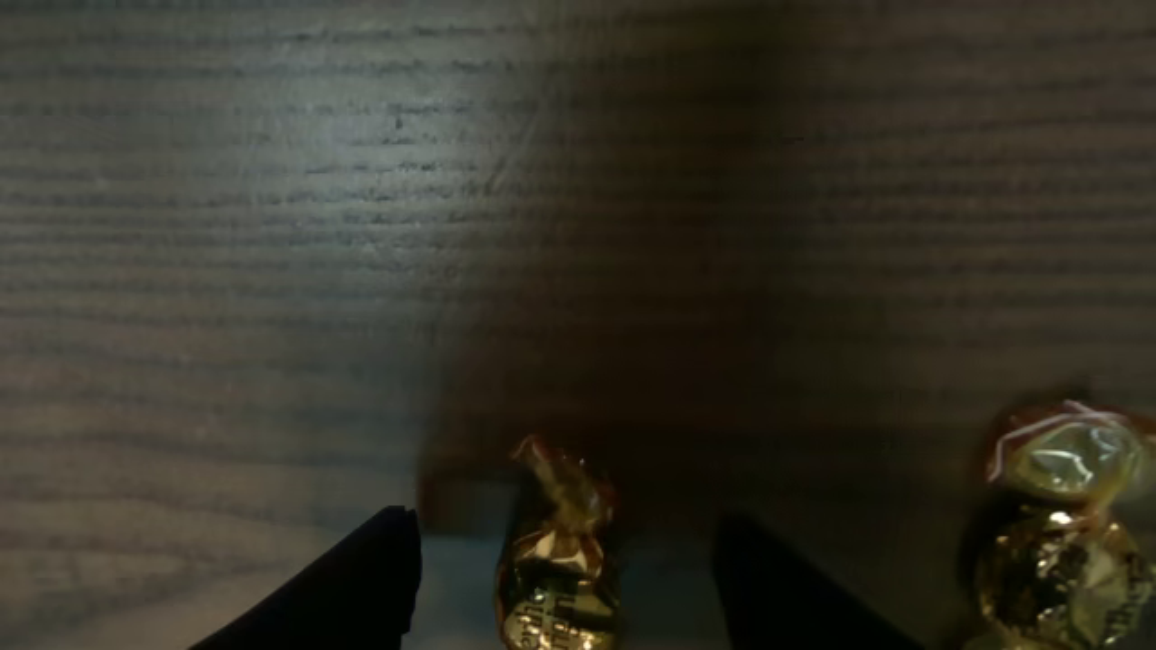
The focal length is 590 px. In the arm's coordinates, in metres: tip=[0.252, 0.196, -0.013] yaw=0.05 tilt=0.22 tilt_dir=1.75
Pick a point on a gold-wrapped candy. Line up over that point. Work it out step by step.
Gold-wrapped candy: pixel (555, 566)
Where the gripper would land: (576, 512)
Offset right in the picture ≈ -0.003 m
Offset up in the picture ≈ -0.004 m
Picture right, in the arm's axes = (cos(yaw), sin(yaw)) = (cos(0.05), sin(0.05)) = (0.999, 0.050)
Picture up, in the arm's axes = (-sin(yaw), cos(yaw)) = (-0.050, 0.999)
Move = offset right * picture right + offset up * picture up = -0.003 * (0.999, 0.050) + (-0.004) * (-0.050, 0.999) = (-0.003, -0.004) m
Target = tip + move = (0.252, 0.196) + (-0.003, -0.004) = (0.249, 0.192) m
Length of the move = sqrt((-0.003)^2 + (-0.004)^2) = 0.005 m
Lined up before moving (within 0.02 m)? 0.005 < 0.02, so yes
